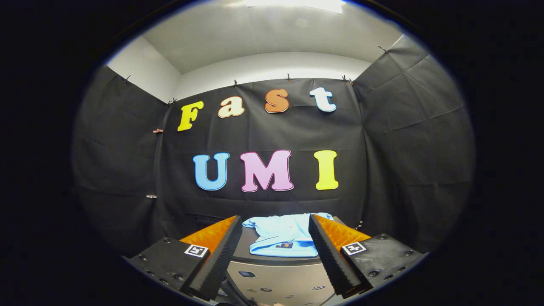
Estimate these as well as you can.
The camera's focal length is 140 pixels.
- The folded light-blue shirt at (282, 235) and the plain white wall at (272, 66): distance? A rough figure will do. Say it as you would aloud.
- One hundred sixty-nine centimetres.
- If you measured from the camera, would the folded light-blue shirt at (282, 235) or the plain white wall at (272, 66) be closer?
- The folded light-blue shirt.
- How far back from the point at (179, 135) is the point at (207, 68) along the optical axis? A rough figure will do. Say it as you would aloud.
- Thirty-four centimetres.
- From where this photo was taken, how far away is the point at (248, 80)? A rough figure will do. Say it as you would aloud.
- One hundred nineteen centimetres.
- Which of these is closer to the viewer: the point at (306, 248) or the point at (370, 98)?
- The point at (306, 248).
